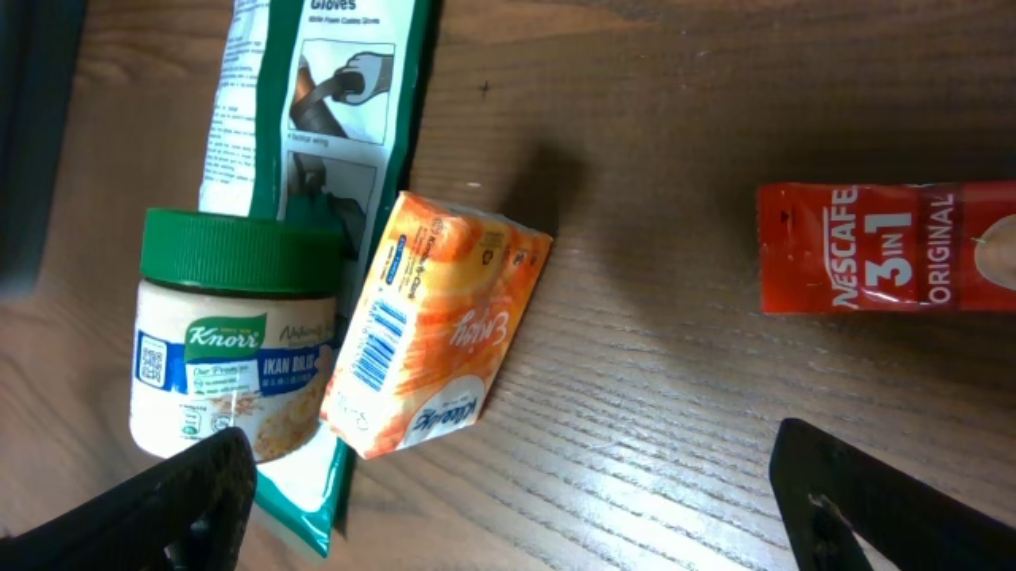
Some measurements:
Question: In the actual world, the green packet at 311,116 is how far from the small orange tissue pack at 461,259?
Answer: 12.3 cm.

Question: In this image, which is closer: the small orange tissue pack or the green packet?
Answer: The small orange tissue pack.

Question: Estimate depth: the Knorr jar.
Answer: 16.5 cm.

